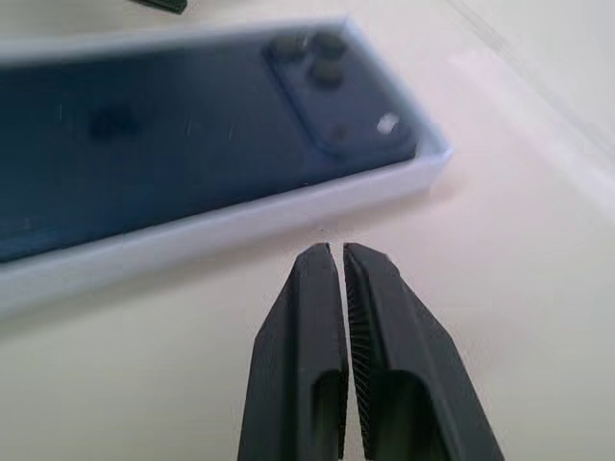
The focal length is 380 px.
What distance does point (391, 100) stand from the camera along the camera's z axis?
159 millimetres

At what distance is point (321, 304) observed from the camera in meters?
0.070

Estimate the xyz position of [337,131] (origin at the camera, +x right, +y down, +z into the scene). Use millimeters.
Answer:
(13, -37, 143)

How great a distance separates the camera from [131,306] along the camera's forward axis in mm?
121

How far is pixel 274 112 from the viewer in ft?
0.469

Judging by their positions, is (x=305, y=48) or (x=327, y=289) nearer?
(x=327, y=289)

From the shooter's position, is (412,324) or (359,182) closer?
(412,324)

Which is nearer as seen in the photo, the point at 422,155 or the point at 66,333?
the point at 66,333

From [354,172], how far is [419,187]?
0.134 ft

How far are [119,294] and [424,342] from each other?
9.9 cm

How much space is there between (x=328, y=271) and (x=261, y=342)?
2.0cm

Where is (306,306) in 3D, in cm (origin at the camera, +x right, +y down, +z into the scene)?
(0.1, 1.4, 6.9)

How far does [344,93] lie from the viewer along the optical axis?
0.507 feet

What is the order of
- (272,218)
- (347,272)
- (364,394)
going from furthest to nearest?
(272,218) > (347,272) > (364,394)

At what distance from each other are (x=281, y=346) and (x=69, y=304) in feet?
0.293

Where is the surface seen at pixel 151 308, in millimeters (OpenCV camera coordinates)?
(-48, 25, 120)

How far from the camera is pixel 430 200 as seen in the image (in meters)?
0.164

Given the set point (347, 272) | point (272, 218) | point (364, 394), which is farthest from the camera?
point (272, 218)

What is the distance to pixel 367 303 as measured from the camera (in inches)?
2.77

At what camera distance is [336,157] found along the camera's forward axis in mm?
138

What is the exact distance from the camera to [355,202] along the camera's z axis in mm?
152

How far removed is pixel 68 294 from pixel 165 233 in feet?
0.134

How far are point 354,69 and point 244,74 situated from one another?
0.158 feet
